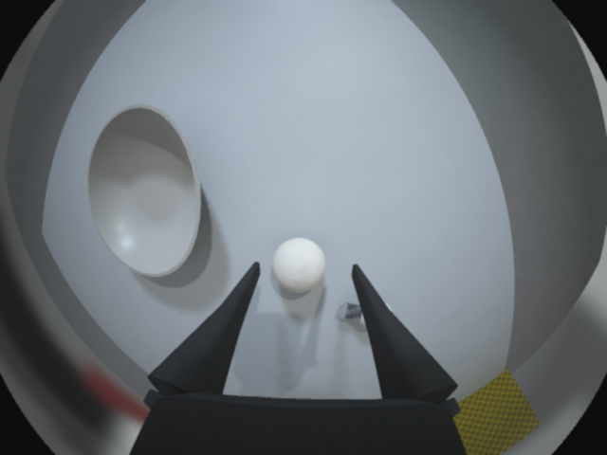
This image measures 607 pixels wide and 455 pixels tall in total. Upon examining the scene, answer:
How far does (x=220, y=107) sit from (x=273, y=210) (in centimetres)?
10.0

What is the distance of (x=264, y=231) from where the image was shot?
17.8cm

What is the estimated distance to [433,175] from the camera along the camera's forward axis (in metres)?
0.155

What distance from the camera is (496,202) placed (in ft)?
0.518

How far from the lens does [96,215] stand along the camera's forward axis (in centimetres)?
13.9

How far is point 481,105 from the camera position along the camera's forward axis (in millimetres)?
679

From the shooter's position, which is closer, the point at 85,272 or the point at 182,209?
the point at 182,209

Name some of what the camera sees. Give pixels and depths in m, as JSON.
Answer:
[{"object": "ball", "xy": [299, 264], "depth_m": 0.141}, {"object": "bowl", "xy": [144, 191], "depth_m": 0.165}]

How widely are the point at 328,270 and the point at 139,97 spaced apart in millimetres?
261

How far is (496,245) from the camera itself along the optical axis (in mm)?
174

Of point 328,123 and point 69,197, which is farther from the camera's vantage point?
point 69,197

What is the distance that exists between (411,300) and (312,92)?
222mm

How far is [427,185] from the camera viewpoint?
15.9cm

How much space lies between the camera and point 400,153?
15.1 cm

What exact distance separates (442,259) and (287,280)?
0.158 m

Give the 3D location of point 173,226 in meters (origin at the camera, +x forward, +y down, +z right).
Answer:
(0.174, -0.001, -0.125)

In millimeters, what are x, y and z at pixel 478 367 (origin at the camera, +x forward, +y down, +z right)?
(262, 300, 375)
